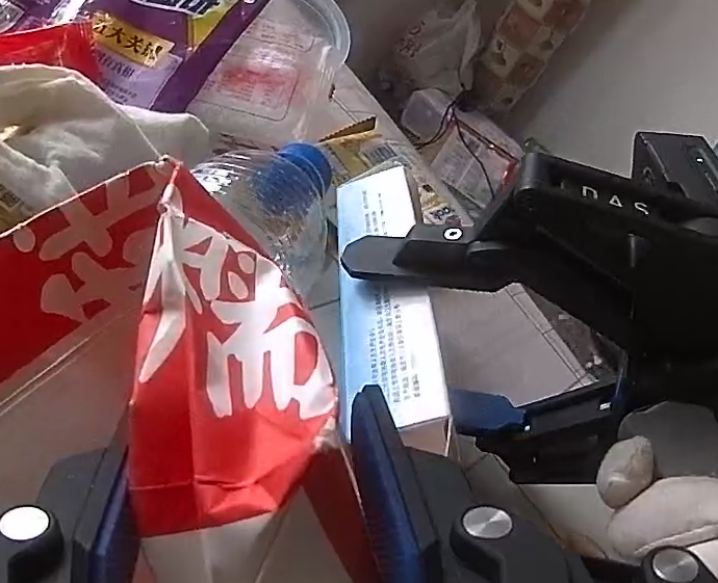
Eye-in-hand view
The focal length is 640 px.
The range from the camera to point (637, 170) is 245 mm.
Measured from the camera, point (92, 73) sits behind point (568, 205) by 132 mm.
Point (591, 213) appears at a camera distance of 168 mm.
The actual distance between point (63, 371) and point (568, 205) is close to 133 mm.
In camera coordinates, point (314, 5) has a depth of 358 mm.
Looking at point (649, 320) and point (63, 371), the camera sits closer to point (63, 371).
